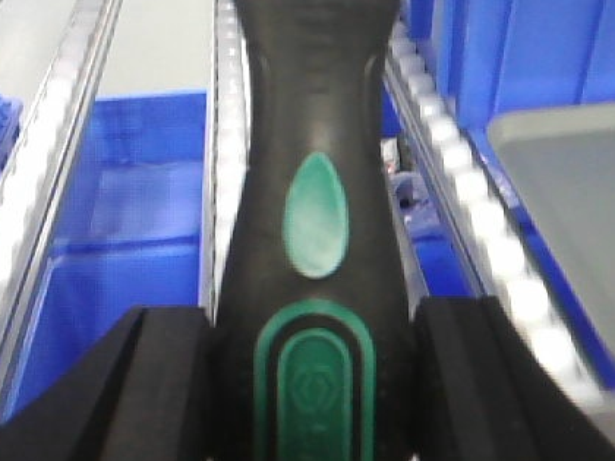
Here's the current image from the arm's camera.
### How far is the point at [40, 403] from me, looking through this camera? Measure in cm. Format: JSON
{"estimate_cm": 8.8}

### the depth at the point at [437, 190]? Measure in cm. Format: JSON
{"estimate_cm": 52.2}

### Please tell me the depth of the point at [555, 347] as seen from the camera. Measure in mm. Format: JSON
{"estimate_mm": 385}

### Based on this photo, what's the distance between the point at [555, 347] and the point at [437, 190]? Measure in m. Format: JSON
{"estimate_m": 0.167}

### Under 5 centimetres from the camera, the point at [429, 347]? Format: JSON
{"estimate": false}

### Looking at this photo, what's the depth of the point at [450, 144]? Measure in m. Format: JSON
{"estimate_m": 0.538}

